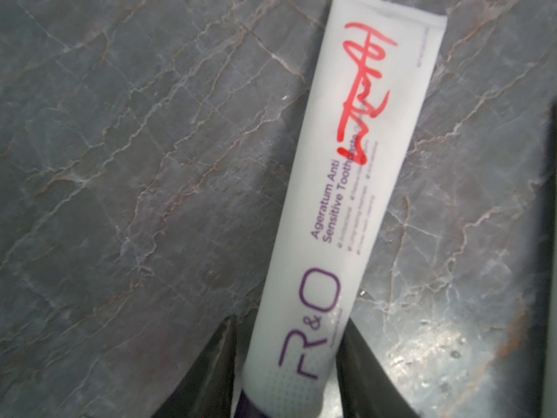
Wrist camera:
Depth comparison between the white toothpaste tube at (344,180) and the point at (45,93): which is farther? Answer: point at (45,93)
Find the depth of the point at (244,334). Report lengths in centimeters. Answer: 9.6
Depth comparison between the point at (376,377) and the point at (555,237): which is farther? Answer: point at (555,237)
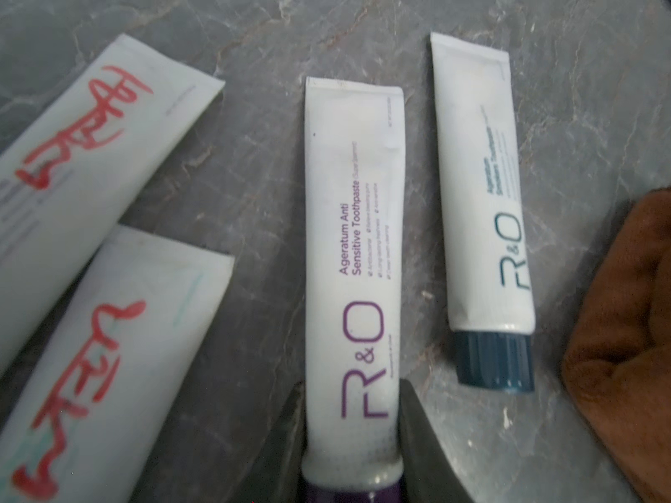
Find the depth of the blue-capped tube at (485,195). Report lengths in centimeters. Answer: 11.3
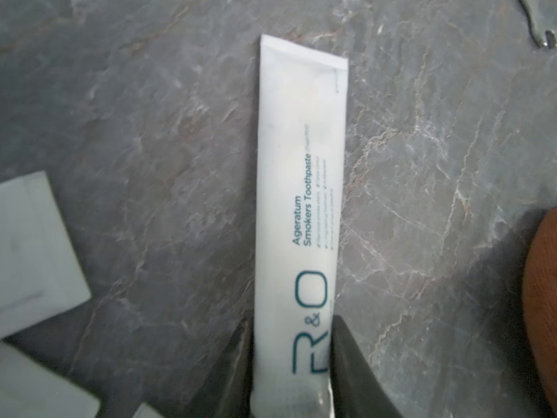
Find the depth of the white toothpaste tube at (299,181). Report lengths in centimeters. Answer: 9.2
